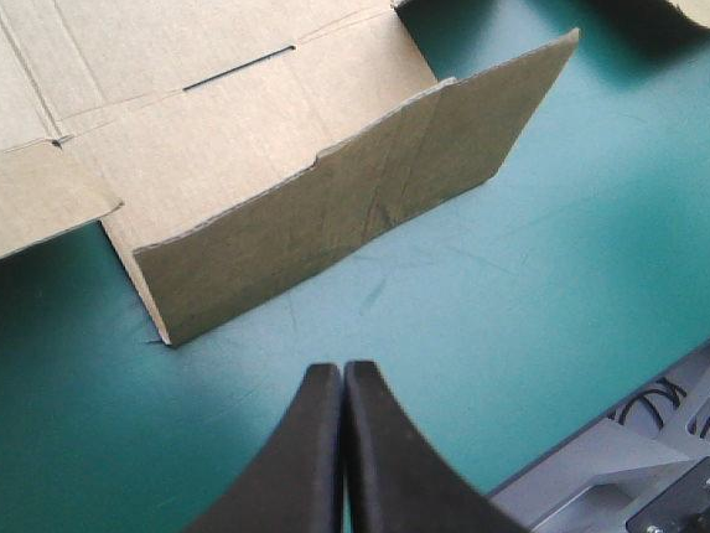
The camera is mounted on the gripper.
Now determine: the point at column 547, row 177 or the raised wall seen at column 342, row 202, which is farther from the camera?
the point at column 547, row 177
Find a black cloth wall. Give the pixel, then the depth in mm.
no black cloth wall visible
